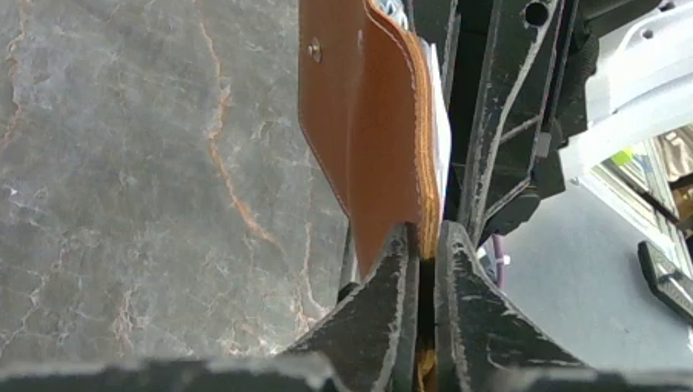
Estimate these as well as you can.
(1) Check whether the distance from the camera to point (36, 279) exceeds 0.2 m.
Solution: Yes.
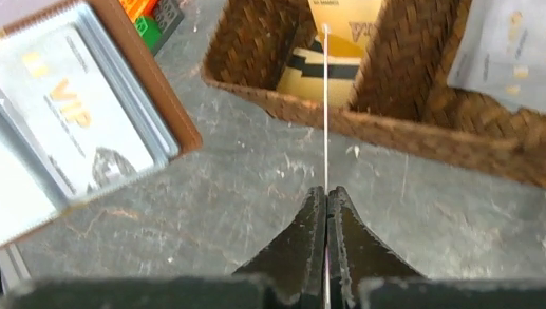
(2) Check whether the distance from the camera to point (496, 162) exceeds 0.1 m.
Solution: Yes.
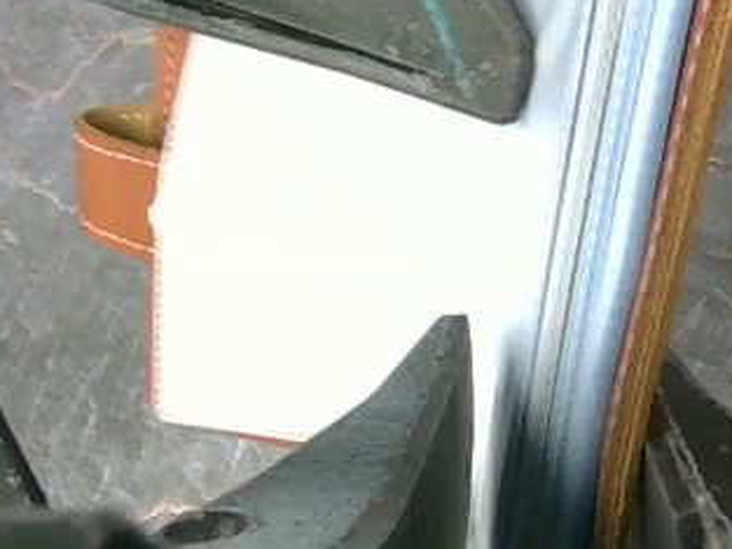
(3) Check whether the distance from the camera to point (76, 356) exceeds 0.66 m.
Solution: No.
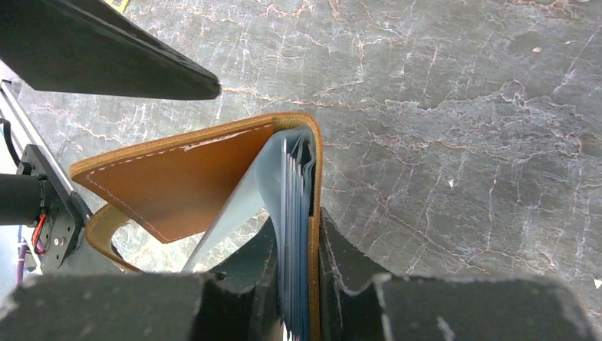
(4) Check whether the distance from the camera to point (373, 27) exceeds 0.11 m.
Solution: Yes.
